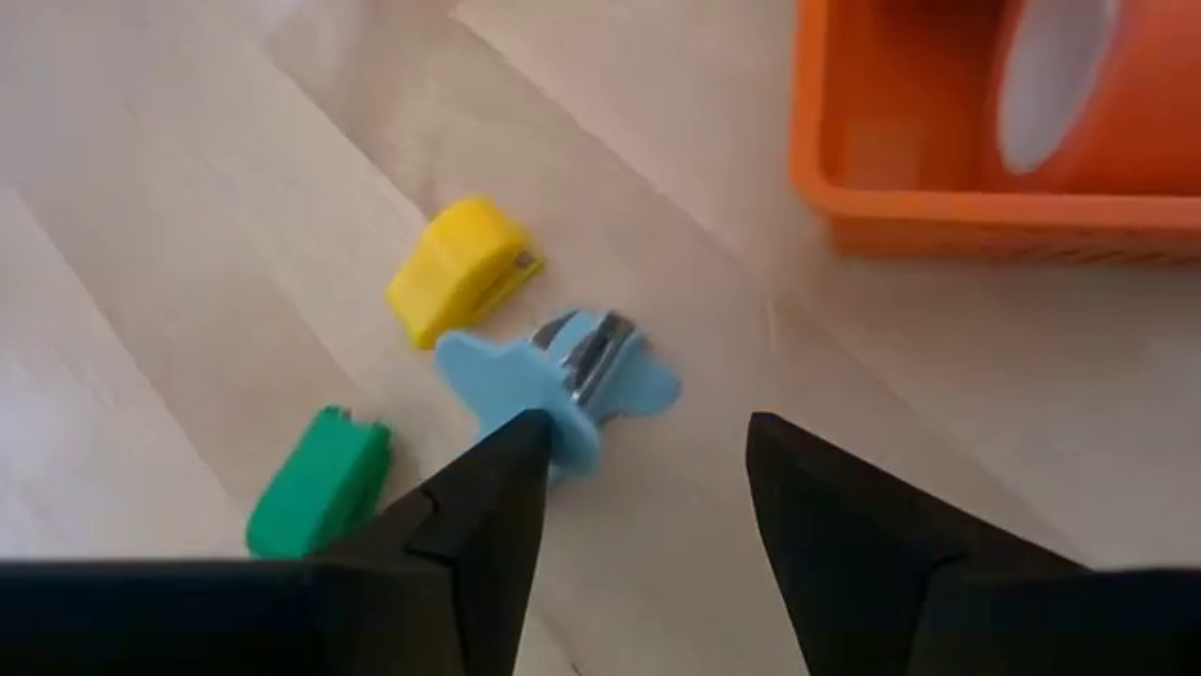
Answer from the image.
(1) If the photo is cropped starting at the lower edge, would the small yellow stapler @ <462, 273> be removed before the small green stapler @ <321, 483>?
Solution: no
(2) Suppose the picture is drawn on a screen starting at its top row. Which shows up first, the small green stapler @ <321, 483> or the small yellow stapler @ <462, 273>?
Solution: the small yellow stapler
